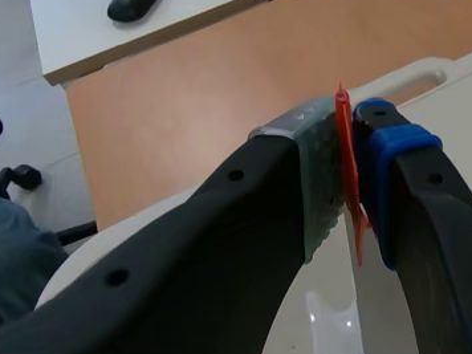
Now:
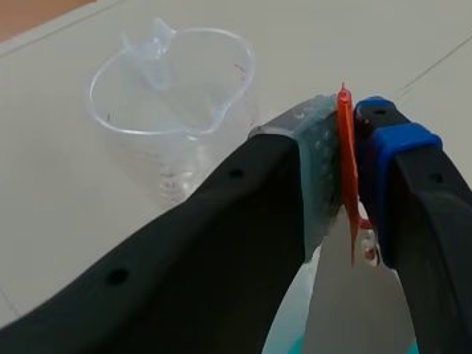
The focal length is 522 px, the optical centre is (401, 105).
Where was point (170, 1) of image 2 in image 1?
hidden
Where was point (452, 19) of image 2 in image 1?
out of view
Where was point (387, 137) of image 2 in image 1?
on the gripper
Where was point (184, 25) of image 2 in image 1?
hidden
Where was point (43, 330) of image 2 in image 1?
on the gripper
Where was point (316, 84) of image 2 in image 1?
out of view
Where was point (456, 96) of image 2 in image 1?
out of view
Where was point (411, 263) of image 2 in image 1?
on the gripper
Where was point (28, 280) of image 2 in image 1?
out of view
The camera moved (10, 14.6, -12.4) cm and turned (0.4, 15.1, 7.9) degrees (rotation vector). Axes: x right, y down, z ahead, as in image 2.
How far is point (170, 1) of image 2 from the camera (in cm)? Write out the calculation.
Match in image 1: hidden, so can't triangulate
Depth by eye ≈ 47.2 cm
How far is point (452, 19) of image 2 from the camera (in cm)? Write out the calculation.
Match in image 1: out of view, so can't triangulate
Depth by eye ≈ 48.1 cm
